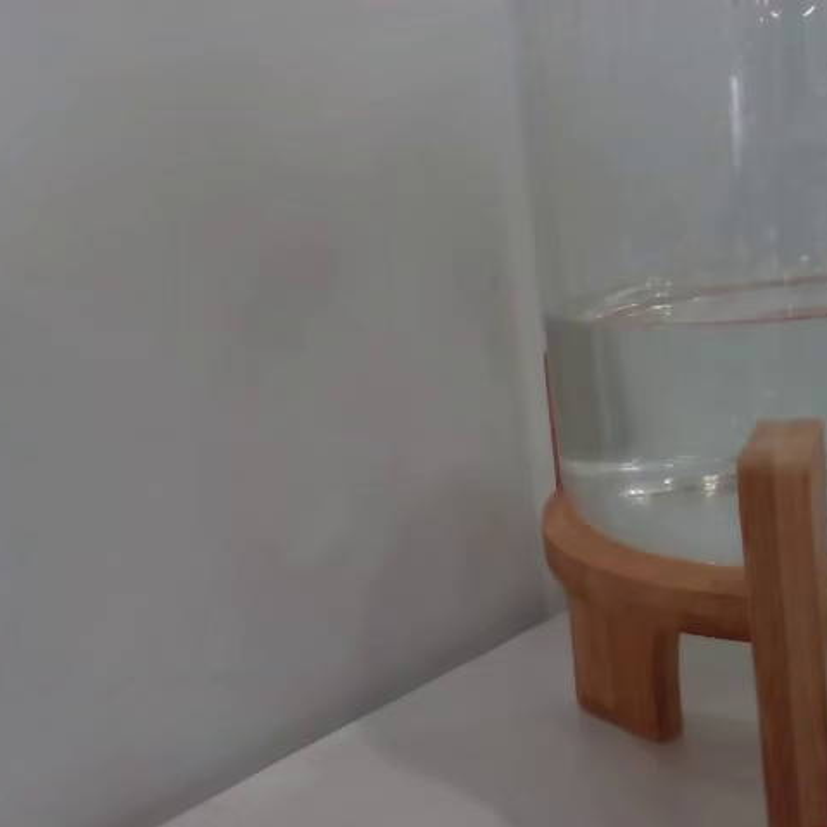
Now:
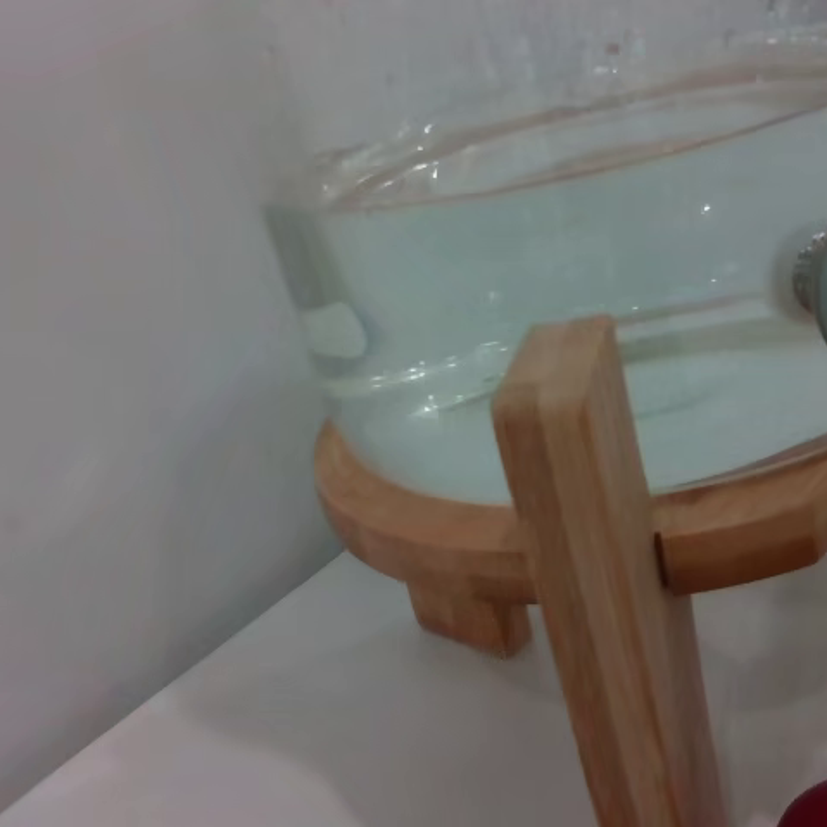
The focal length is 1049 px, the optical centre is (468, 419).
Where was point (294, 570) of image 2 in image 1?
[466, 650]
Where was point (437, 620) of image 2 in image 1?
[598, 701]
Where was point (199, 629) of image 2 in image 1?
[385, 681]
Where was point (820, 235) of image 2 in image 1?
out of view
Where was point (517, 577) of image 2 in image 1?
[722, 611]
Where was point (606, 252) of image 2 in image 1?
[819, 382]
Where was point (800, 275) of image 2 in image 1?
out of view
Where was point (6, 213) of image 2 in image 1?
[322, 313]
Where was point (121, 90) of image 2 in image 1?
[417, 236]
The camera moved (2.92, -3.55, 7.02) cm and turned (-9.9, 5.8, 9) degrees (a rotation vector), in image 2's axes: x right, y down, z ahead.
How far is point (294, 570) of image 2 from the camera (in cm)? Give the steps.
Same point in image 1: (466, 650)
Lens distortion: small
With the camera's turn undone = (466, 650) rotated by (9.9, -5.8, -9) degrees = (382, 472)
Disparity in y = 472 − 570 = -98 px
Pixels from centre = 472 − 419 = 53 px
Depth = (focal length × move down − pixels from centre × move ahead) / disparity = (1049 × (-3.55) − 53 × 7.02) / (-98) = (-3723.95 − 372.06) / (-98) = -4096.01 / (-98) = 41.8 cm
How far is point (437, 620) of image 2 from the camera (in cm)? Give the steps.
Same point in image 1: (598, 701)
Lens distortion: small
With the camera's turn undone = (598, 701) rotated by (9.9, -5.8, -9) degrees = (516, 498)
Disparity in y = 498 − 620 = -122 px
Pixels from centre = 498 − 419 = 79 px
Depth = (focal length × move down − pixels from centre × move ahead) / disparity = (1049 × (-3.55) − 79 × 7.02) / (-122) = (-3723.95 − 554.58) / (-122) = -4278.53 / (-122) = 35.1 cm
